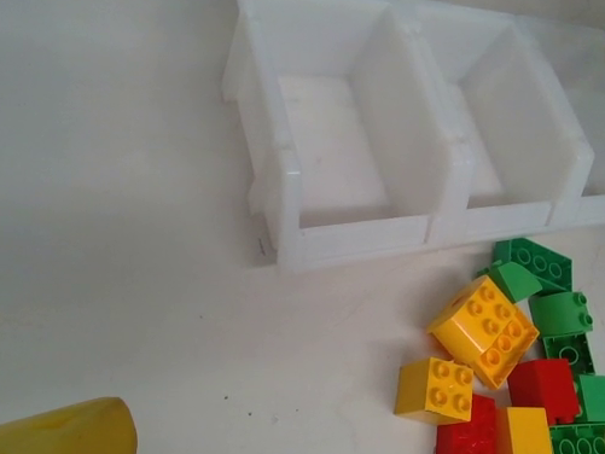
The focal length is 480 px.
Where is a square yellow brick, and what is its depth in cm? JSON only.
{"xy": [435, 386], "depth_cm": 27.8}
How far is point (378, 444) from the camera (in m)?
0.29
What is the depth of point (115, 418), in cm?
8.8
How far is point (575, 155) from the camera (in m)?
0.36
